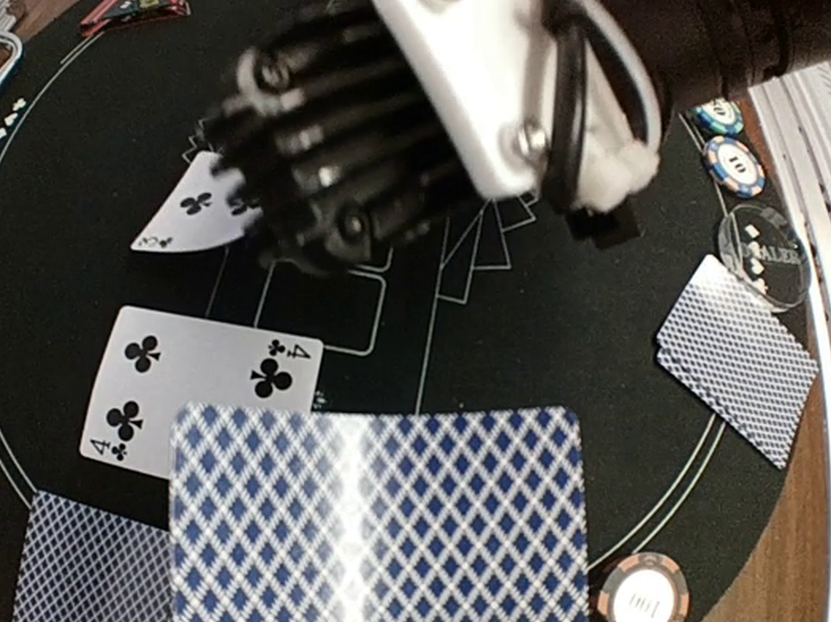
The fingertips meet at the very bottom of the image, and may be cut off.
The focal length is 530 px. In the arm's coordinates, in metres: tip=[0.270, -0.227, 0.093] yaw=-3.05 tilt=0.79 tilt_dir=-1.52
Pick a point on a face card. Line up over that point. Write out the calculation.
Face card: at (201, 217)
Going straight down, the gripper lands at: (399, 616)
Error right in the picture ≈ -0.081 m
Error up in the picture ≈ 0.139 m
Picture right, in the arm's axes = (cos(yaw), sin(yaw)) = (cos(-3.05), sin(-3.05)) = (-0.996, -0.091)
Picture up, in the arm's axes = (-sin(yaw), cos(yaw)) = (0.091, -0.996)
Move = error right × picture right + error up × picture up = -0.081 × (-0.996, -0.091) + 0.139 × (0.091, -0.996) = (0.093, -0.131) m
Goal = tip + move = (0.270, -0.227) + (0.093, -0.131) = (0.363, -0.358) m
Length of the move = √(0.093² + (-0.131)²) = 0.161 m
Lined up already (within 0.02 m)? 0.161 ≥ 0.02, so no
